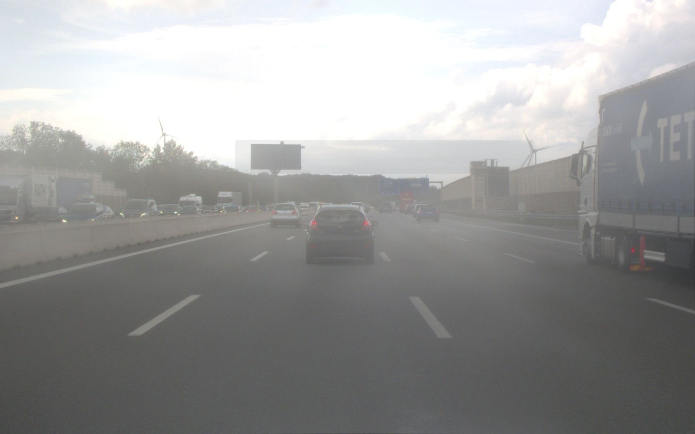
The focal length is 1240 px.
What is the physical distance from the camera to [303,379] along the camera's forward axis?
419 inches

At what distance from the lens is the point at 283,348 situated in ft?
41.1

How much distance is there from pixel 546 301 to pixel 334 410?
34.1 feet

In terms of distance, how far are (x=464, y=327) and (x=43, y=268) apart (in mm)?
14427

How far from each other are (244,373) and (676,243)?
15.5 m

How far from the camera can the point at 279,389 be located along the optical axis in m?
10.1

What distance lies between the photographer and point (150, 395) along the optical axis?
9.54 m

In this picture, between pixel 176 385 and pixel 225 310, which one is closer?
pixel 176 385

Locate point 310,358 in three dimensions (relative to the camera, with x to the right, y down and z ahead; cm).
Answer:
(-34, 140, 1189)

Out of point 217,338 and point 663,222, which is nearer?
point 217,338

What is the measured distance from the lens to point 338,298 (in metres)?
19.3

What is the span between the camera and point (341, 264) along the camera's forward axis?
94.6 feet

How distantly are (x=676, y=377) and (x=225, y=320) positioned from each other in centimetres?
657

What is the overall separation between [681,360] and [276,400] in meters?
4.61

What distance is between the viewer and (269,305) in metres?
17.9

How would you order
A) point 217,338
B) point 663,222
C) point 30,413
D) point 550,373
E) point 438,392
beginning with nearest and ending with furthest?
point 30,413
point 438,392
point 550,373
point 217,338
point 663,222

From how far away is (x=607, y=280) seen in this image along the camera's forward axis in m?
24.1

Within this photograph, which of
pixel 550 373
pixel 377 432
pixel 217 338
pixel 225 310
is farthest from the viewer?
pixel 225 310

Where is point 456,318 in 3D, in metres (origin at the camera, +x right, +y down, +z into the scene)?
(1.44, 1.37, 16.08)

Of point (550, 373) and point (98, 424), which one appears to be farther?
point (550, 373)

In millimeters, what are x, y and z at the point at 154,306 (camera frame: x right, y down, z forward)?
(-2725, 1336, 17668)

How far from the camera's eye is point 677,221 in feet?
77.2

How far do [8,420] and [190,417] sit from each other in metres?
1.27
